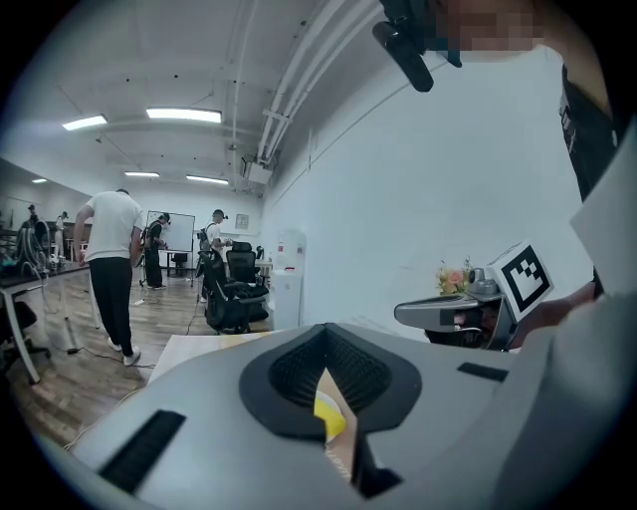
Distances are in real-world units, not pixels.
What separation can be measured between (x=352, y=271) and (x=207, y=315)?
4.763 feet

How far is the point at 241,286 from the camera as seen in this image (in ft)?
5.96

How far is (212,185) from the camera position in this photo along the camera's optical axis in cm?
386.0

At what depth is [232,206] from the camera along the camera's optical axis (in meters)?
4.31

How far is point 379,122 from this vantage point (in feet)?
2.52

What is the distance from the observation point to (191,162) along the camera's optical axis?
3028mm

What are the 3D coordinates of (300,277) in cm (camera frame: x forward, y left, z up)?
(156.4, 21.0, -30.6)

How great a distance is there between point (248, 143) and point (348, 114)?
8.856ft

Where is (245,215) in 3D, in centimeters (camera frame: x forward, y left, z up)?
(455.1, 243.6, 108.0)

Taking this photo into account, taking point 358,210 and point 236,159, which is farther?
point 236,159

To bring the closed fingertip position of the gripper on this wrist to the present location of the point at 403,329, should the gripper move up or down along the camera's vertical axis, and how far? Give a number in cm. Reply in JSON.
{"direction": "down", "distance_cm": 32.3}

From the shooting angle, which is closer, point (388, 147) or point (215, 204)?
point (388, 147)

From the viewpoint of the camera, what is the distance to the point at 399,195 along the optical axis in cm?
68.4

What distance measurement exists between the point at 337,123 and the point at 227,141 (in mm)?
2855

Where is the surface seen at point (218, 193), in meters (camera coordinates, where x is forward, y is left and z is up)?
(4.017, 3.170, 1.718)

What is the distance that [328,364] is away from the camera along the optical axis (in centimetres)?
9.4

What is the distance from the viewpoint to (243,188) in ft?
14.23

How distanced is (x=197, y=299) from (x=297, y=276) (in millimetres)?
2365

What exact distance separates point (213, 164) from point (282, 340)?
5006 mm

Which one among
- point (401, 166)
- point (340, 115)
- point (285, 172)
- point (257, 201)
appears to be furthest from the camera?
point (257, 201)

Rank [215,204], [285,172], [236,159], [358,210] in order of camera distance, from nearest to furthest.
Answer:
[358,210], [285,172], [236,159], [215,204]

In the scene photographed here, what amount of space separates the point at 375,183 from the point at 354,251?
444mm

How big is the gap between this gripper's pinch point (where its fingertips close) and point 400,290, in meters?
0.68

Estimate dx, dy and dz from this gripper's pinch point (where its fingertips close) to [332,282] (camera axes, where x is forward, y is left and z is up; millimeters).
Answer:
(1057, -95, -215)

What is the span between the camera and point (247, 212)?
180.44 inches

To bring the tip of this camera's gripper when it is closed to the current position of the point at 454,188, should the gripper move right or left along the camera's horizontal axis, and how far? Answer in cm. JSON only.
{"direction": "right", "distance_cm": 52.1}

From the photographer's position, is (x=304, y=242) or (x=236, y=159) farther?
(x=236, y=159)
